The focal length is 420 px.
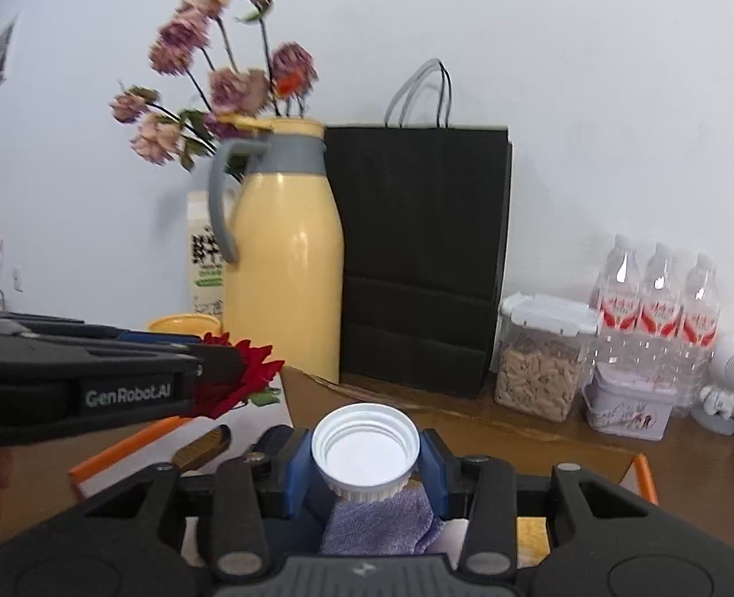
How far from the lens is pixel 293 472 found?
0.100 metres

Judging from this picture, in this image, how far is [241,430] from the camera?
1.097ft

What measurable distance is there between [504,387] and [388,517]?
0.967 ft

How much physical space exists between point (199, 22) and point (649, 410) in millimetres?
710

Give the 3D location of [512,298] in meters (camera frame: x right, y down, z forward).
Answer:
(0.178, -0.002, 0.498)

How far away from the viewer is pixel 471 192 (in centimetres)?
46.6

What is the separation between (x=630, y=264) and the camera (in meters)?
0.476

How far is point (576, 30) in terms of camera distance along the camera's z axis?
46.2cm

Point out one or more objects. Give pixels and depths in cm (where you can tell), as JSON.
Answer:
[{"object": "purple cloth", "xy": [377, 526], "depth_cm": 22.8}, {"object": "white screw cap", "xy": [364, 452], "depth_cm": 13.7}, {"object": "rose", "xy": [259, 369]}]

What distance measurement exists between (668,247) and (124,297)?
43.11 inches

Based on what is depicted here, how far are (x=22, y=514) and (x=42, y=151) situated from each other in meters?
1.275

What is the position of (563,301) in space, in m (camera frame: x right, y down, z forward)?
(0.257, 0.000, 0.512)

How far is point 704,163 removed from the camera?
0.429 m

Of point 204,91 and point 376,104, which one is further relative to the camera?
point 204,91

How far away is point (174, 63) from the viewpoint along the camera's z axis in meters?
0.503

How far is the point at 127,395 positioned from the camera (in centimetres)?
10.5

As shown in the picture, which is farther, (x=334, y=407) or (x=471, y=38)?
(x=471, y=38)

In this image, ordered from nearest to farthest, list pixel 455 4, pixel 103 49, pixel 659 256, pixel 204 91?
pixel 659 256
pixel 455 4
pixel 204 91
pixel 103 49
